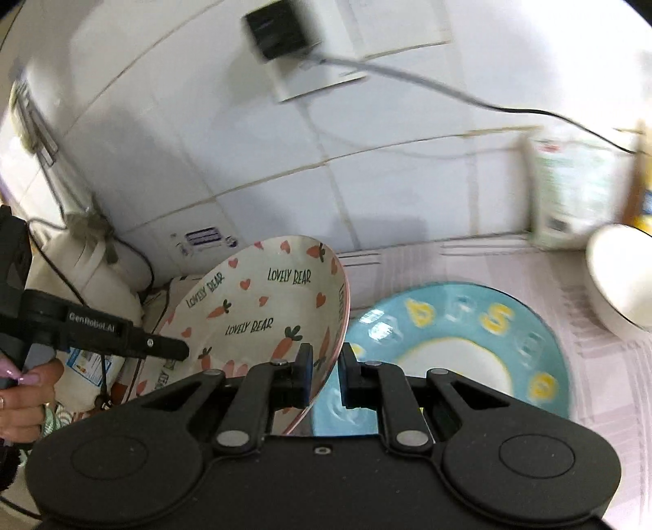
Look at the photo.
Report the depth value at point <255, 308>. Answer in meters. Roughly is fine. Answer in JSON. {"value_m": 0.22}
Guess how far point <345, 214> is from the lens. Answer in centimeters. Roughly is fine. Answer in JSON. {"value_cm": 36}
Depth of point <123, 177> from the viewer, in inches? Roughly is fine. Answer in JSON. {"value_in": 14}
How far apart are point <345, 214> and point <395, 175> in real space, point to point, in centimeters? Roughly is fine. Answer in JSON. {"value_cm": 8}
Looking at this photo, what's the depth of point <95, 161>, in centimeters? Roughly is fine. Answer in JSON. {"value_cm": 33}
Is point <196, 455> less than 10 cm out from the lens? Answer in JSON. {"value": true}
